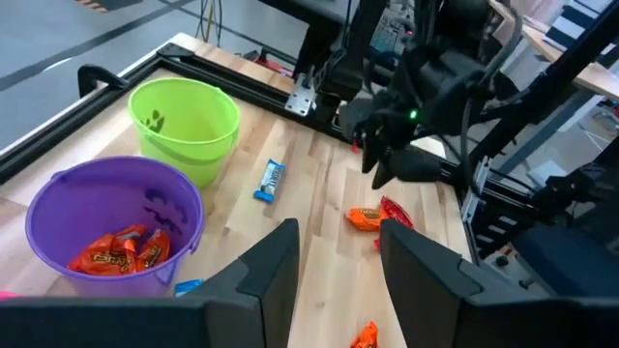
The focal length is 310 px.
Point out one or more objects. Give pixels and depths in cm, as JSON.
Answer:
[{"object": "purple basket", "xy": [58, 197], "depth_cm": 30.5}]

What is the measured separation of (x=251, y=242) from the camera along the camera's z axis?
1.506ft

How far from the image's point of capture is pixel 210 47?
2.572 feet

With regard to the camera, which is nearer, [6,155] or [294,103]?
[6,155]

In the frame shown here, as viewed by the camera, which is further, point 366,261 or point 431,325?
point 366,261

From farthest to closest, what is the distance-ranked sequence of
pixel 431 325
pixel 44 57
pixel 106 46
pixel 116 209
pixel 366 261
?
1. pixel 106 46
2. pixel 44 57
3. pixel 366 261
4. pixel 116 209
5. pixel 431 325

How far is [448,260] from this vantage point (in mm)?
73

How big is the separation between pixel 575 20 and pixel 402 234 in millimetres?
2769

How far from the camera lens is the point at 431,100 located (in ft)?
1.09

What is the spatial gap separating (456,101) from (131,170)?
0.36 meters

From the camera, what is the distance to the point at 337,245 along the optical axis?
20.11 inches

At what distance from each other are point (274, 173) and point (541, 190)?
674mm

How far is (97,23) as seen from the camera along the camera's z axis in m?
2.19

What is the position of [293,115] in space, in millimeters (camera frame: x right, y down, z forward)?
(-42, -137, 699)

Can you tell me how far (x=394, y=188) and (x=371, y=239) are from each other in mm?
162

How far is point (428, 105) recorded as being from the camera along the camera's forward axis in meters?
0.33

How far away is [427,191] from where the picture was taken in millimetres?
703

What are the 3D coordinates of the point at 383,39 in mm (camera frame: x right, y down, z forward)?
(239, -463, 1047)
